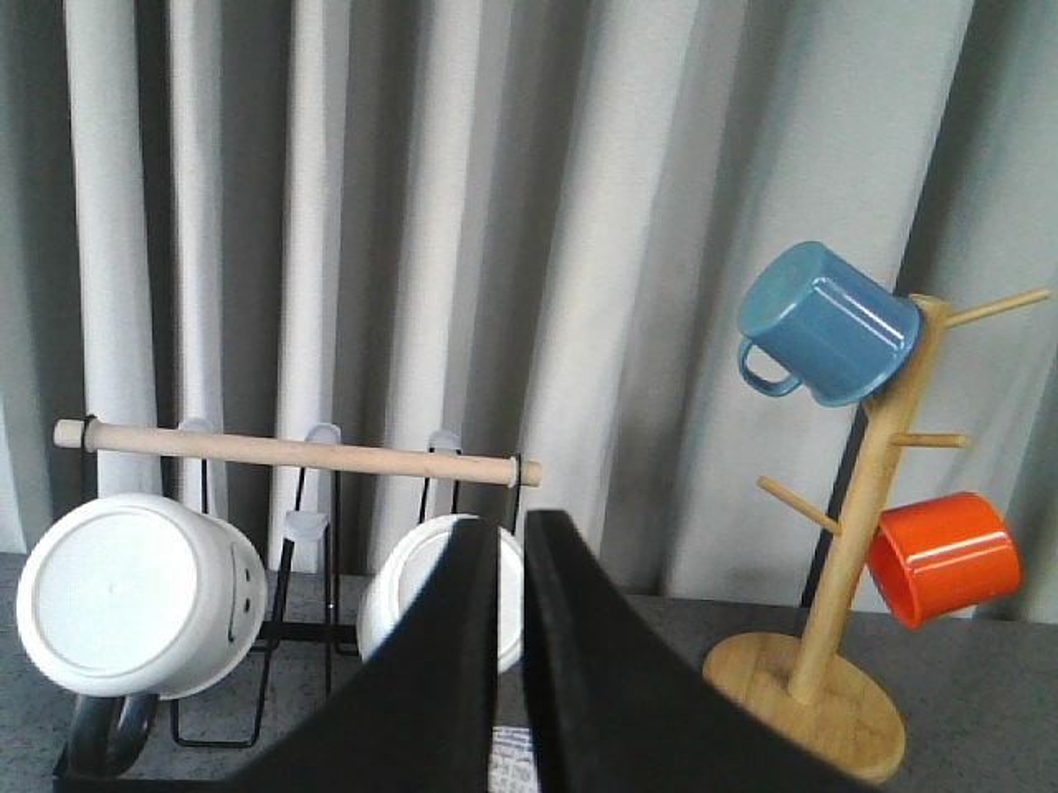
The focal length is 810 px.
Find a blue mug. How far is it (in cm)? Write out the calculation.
Location: (838, 331)
Edge pixels: (748, 290), (887, 380)
Span in the image = sqrt((887 - 748)**2 + (380 - 290)**2) = 166 px
Real span ~ 9.3 cm
Depth = focal length * real span / span in the image = 810 * 9.3 / 166 = 45.4 cm
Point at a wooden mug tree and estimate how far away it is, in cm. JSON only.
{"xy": [791, 681], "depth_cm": 55.1}
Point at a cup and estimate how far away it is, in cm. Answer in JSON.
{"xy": [409, 565], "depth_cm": 37.7}
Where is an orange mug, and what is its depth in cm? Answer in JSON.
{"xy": [943, 554], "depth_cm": 48.4}
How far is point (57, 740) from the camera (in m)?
0.44
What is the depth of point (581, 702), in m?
0.07
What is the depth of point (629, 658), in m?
0.07
